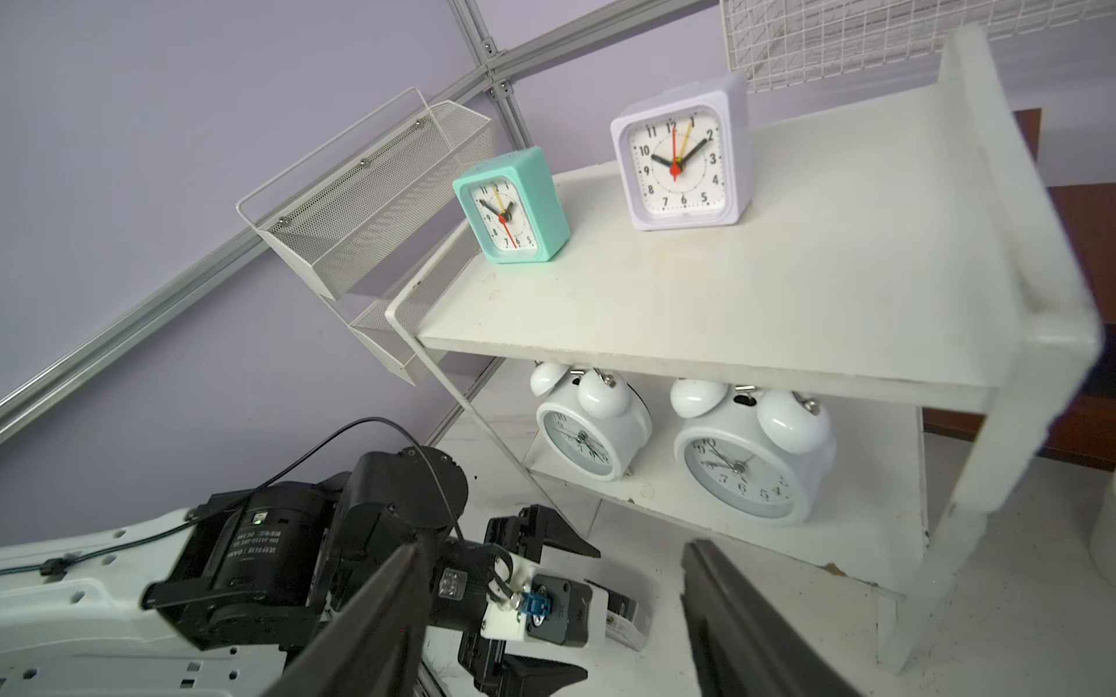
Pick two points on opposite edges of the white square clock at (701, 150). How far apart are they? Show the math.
Real size ≈ 6.5 cm
Edges: (616, 156), (750, 147)
Apparent size = √((750 − 616)² + (156 − 147)²) = 134 px
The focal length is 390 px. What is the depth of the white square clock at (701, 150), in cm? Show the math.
Distance = focal length × real size ÷ apparent size = 390 × 6.5 ÷ 134 = 18.9 cm
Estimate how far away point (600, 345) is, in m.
0.19
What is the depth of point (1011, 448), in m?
0.11
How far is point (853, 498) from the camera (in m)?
0.25
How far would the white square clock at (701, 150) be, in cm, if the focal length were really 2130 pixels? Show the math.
Distance = focal length × real size ÷ apparent size = 2130 × 6.5 ÷ 134 = 103.3 cm
